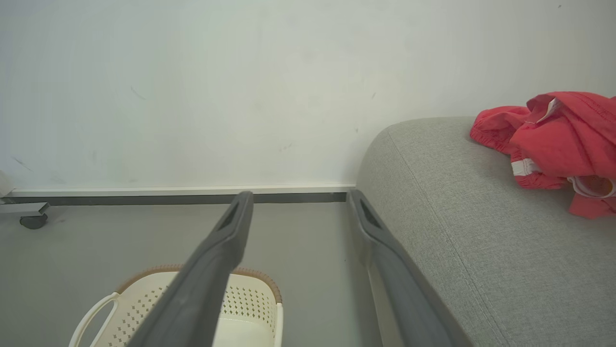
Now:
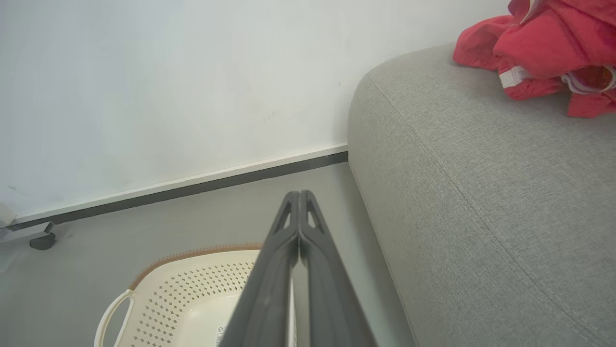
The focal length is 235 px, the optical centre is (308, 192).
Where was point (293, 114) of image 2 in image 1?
[309, 149]
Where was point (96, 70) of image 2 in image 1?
[134, 73]
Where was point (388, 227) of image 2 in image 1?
hidden
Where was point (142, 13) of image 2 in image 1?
[192, 33]
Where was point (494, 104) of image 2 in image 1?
[503, 187]
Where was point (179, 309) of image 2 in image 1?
hidden
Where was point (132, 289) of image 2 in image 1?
[118, 292]
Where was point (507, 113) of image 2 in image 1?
[514, 199]
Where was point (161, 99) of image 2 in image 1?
[189, 111]
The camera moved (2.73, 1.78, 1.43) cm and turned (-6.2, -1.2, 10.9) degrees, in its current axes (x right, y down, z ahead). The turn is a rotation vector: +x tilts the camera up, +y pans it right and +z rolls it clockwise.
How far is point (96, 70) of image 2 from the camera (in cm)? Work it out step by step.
Same point in image 1: (134, 73)
Lens distortion: too large to triangulate
Depth by eye ≈ 49.9 cm
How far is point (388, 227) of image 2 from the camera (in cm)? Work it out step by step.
Same point in image 1: hidden, so can't triangulate
Depth by eye ≈ 34.5 cm
